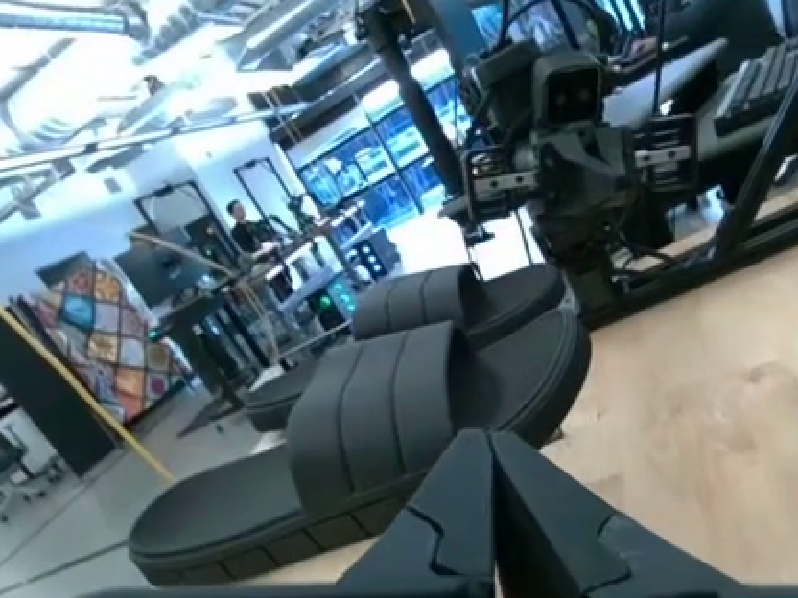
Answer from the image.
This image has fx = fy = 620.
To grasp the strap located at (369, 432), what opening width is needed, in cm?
Roughly 7.5 cm.
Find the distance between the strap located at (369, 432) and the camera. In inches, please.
Roughly 10.6 in.
